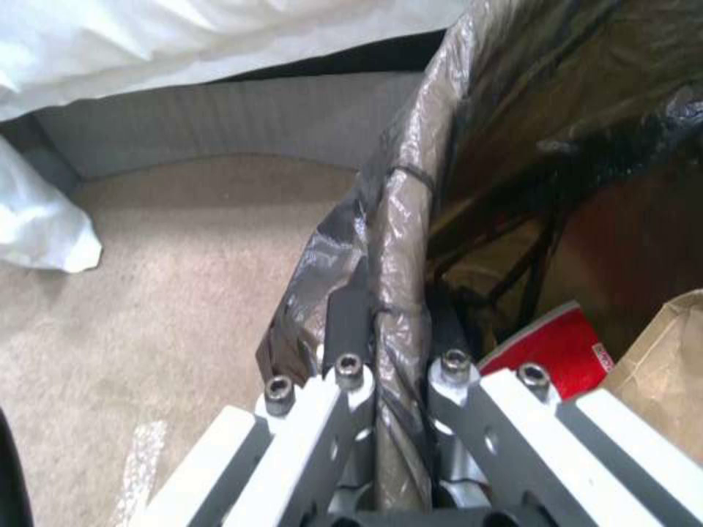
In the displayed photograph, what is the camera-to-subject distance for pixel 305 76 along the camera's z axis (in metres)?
0.63

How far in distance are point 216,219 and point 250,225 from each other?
73mm

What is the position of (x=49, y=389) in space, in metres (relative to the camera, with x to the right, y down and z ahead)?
(-0.479, 0.148, 0.564)

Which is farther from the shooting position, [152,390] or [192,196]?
[192,196]

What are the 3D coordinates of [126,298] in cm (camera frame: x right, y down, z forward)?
(-40.0, 4.6, 63.6)

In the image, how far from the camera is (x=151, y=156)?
0.78 meters

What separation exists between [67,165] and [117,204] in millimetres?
117

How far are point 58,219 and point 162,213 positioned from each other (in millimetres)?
171

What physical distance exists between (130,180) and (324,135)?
1.445 ft

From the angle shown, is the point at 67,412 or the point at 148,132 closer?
the point at 67,412

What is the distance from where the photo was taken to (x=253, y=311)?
24.13 inches

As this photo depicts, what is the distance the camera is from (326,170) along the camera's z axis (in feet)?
2.45

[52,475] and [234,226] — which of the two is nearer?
[52,475]

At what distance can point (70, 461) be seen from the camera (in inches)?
20.04

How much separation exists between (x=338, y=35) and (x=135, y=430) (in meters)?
0.51

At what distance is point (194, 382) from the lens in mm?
557

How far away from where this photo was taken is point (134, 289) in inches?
25.39

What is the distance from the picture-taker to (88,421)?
0.54m

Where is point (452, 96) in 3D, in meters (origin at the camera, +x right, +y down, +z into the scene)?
(0.040, -0.050, 0.140)

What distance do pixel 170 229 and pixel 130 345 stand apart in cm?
19.1

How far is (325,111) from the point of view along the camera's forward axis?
0.67m
